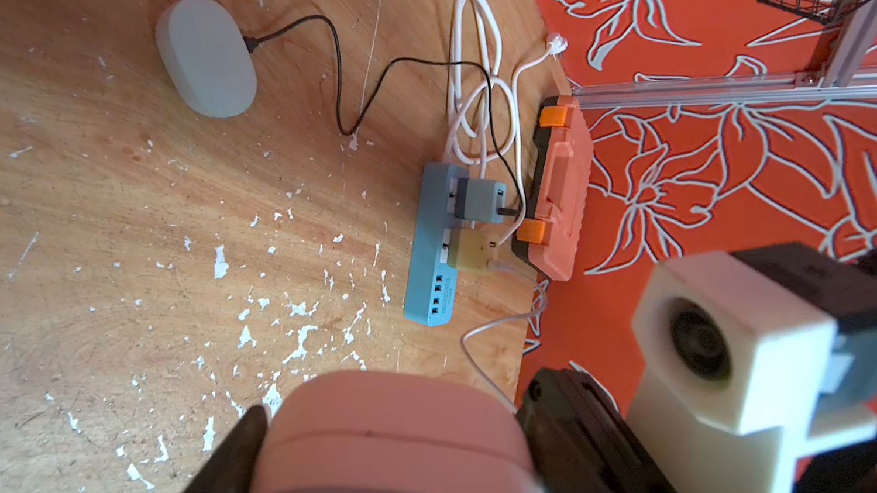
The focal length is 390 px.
[INFO] gripper advance to level with the blue power strip: 0.28 m
[INFO] the blue power strip lateral displacement: right: 0.04 m
